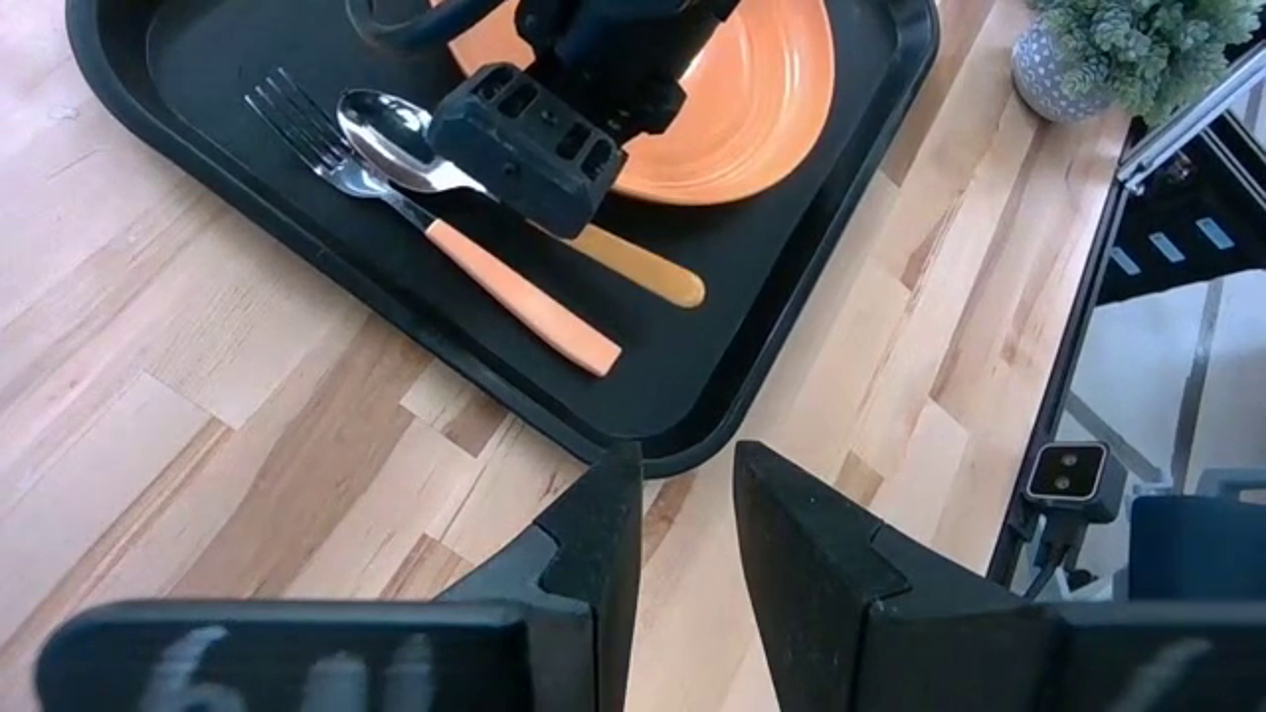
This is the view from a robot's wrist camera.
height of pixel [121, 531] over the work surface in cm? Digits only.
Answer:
0.0
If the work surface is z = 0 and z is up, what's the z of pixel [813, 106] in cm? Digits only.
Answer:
3.0
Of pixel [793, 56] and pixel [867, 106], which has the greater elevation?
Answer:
pixel [793, 56]
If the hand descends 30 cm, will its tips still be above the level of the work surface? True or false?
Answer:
false
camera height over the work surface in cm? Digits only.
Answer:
31.3
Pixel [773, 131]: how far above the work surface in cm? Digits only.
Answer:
1.9
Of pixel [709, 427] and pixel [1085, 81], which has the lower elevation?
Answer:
pixel [709, 427]
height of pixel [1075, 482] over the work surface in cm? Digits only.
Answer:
3.7
